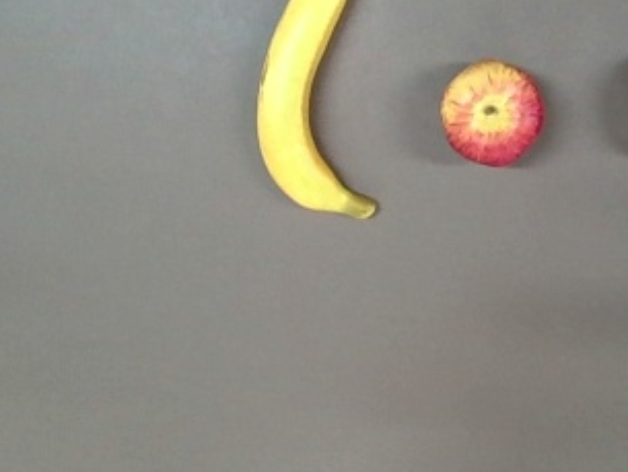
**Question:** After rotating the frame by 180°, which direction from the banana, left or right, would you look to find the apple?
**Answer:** Left

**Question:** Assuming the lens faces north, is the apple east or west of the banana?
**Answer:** East

